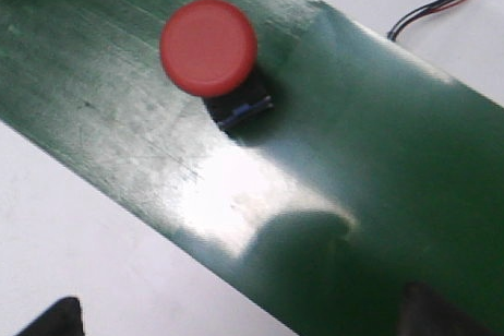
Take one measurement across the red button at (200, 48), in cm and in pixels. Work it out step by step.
Actual size ≈ 3.5 cm
Opposite edges: (160, 48), (256, 48)
Apparent size = 256 − 160 = 96 px
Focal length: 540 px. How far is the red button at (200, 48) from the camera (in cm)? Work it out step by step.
Depth = focal length × actual size / apparent size = 540 × 3.5 / 96 = 19.7 cm
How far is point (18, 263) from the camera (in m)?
0.357
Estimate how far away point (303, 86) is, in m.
0.270
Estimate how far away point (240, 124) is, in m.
0.273
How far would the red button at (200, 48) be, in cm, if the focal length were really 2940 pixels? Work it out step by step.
Depth = focal length × actual size / apparent size = 2940 × 3.5 / 96 = 107.2 cm
